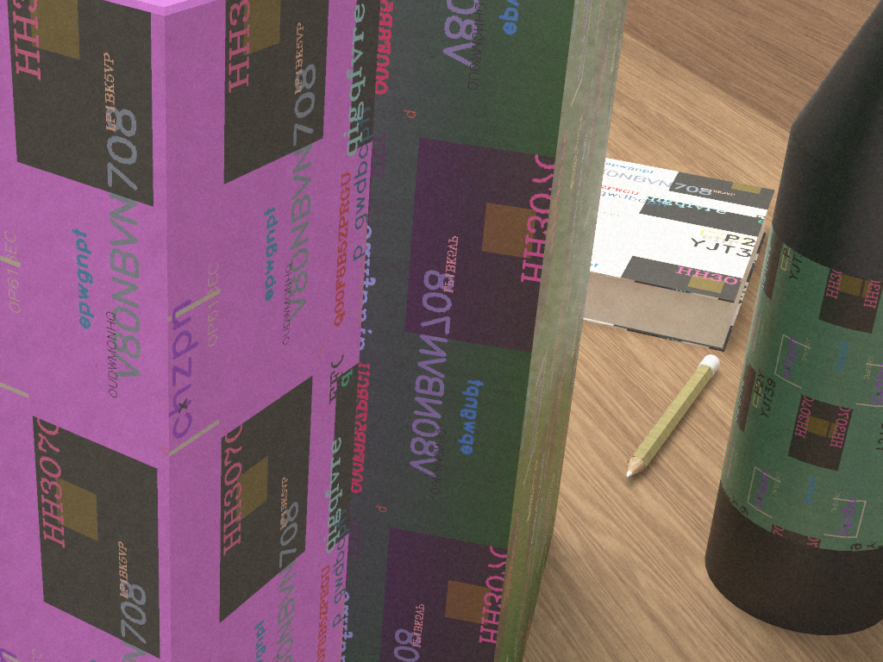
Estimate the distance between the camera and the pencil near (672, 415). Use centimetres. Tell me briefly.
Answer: About 68.1cm.
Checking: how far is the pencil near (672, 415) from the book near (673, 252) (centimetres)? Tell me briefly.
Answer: Roughly 14.2cm.
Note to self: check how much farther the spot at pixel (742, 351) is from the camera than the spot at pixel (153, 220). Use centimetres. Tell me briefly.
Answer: by 56.7cm
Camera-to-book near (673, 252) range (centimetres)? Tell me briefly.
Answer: Somewhere near 79.5cm.
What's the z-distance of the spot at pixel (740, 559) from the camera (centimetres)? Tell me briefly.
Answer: Estimated at 56.2cm.
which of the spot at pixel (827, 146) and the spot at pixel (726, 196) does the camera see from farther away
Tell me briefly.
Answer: The spot at pixel (726, 196) is further.
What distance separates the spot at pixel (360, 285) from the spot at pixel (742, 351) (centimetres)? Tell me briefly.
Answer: Looks like 54.3cm.
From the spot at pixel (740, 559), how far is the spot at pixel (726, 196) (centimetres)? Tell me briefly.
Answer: Roughly 36.1cm in a straight line.
